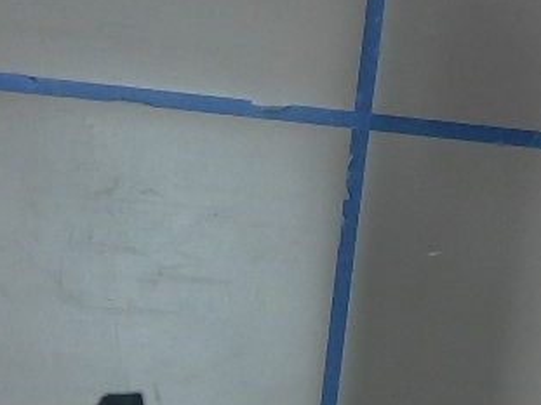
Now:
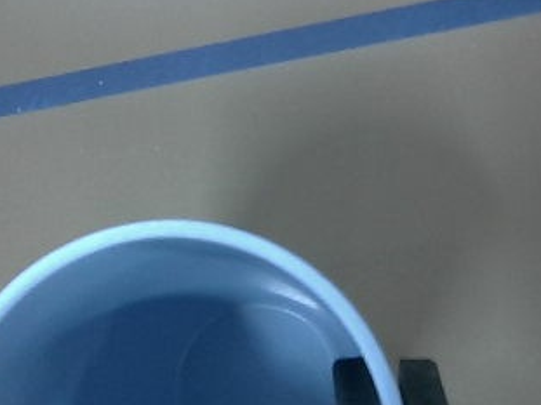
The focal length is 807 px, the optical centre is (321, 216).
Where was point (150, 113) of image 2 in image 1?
out of view
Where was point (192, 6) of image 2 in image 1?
out of view
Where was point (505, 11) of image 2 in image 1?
out of view
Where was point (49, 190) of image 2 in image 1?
out of view
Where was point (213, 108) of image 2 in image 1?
out of view
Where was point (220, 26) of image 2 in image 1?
out of view
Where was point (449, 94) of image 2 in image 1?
out of view
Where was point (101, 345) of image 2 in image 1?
out of view
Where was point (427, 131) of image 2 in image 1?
out of view
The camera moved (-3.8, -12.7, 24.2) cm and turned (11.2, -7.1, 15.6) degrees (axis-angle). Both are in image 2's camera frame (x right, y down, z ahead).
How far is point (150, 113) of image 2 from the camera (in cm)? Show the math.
Same point in image 1: out of view, so can't triangulate
Depth ≈ 24.4 cm
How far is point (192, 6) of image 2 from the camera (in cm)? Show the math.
Same point in image 1: out of view, so can't triangulate
Depth ≈ 24.4 cm
